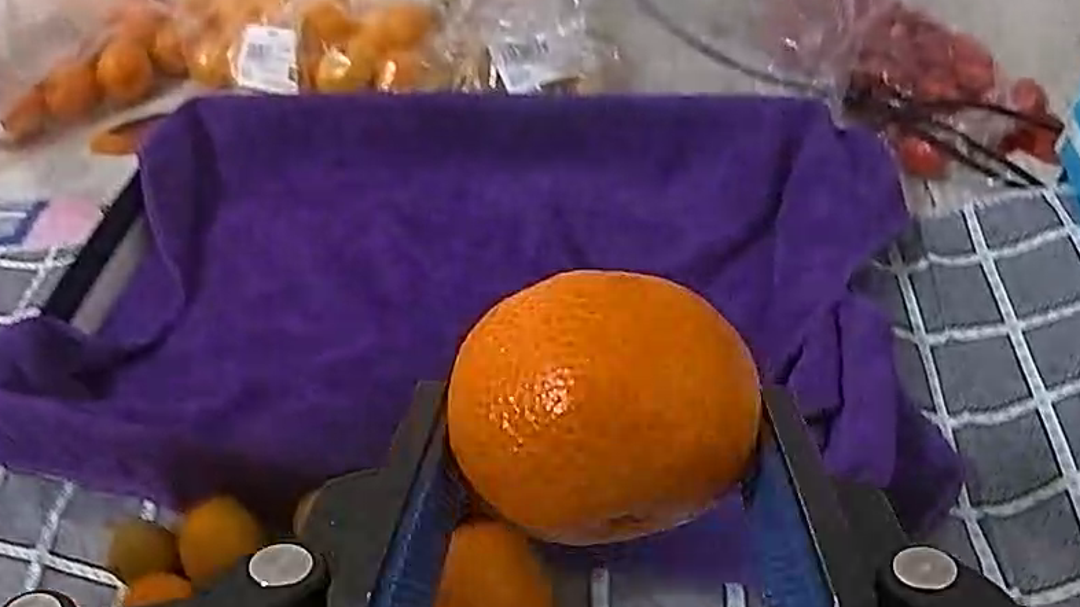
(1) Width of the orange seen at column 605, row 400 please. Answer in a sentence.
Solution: I'd say 1.5 inches.
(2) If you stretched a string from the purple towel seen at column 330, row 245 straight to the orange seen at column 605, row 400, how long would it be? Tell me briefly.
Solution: roughly 11.7 inches
